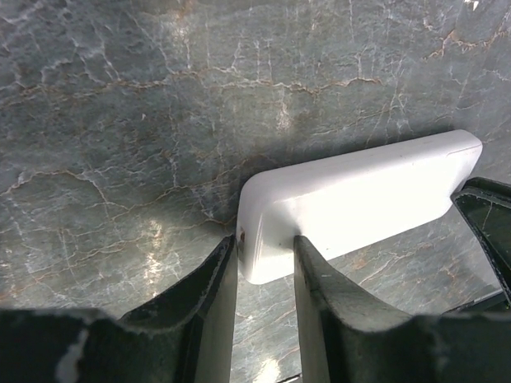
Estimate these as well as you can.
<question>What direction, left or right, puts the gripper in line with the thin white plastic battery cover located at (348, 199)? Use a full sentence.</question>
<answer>To line up with the thin white plastic battery cover located at (348, 199), the gripper must shift right.</answer>
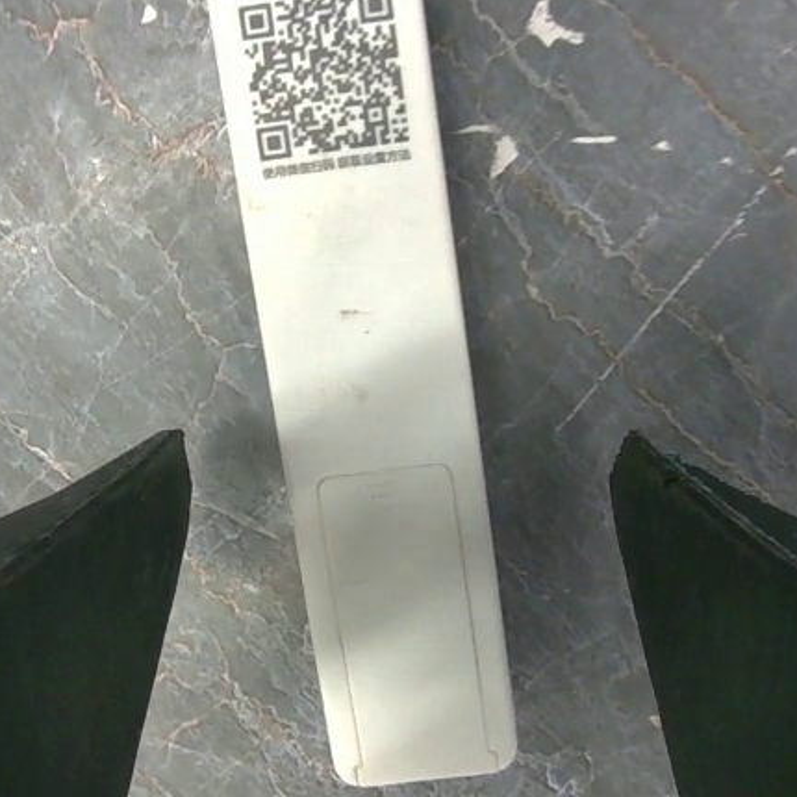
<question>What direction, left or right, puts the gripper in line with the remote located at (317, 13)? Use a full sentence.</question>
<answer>To line up with the remote located at (317, 13), the gripper must shift left.</answer>
